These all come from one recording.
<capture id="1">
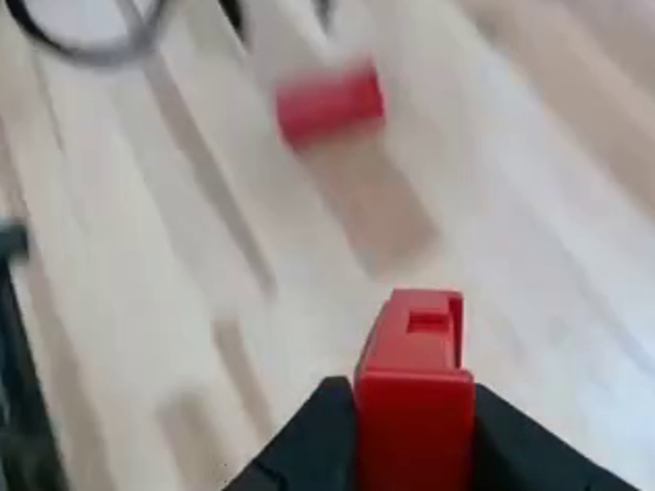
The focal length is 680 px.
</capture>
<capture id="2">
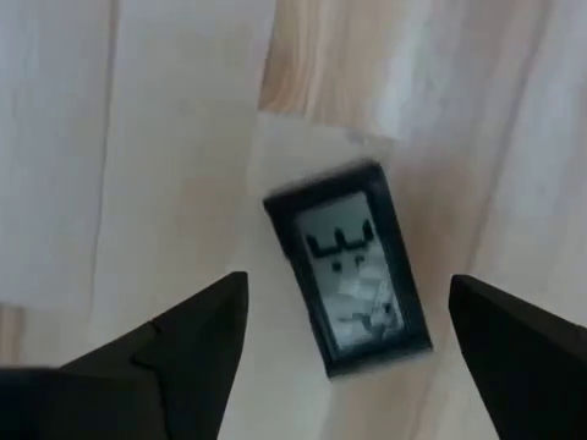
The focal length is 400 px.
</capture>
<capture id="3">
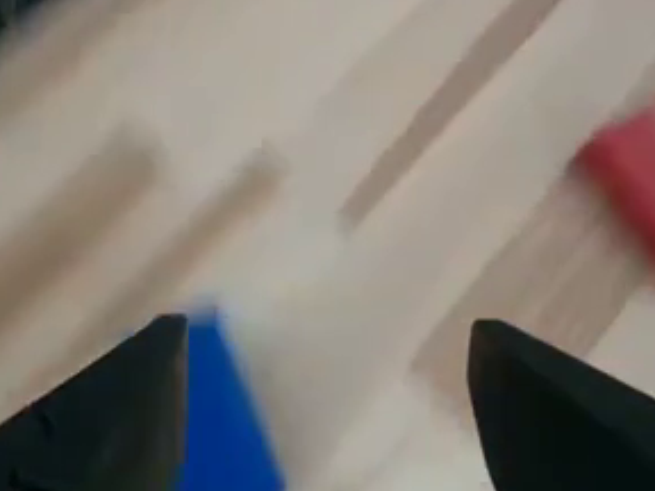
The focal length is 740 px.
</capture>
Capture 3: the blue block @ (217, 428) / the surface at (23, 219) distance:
4 in
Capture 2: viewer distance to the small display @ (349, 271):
5 in
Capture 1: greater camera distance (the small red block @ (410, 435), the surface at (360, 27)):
the surface at (360, 27)
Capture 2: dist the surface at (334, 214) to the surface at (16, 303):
5 in
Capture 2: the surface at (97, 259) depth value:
5 in
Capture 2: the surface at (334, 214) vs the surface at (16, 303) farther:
the surface at (16, 303)
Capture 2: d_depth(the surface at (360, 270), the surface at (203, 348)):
2 in
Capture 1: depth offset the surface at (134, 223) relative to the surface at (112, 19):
-4 in
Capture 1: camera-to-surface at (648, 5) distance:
16 in
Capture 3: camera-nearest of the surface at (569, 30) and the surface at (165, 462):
the surface at (165, 462)
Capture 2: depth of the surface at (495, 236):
5 in
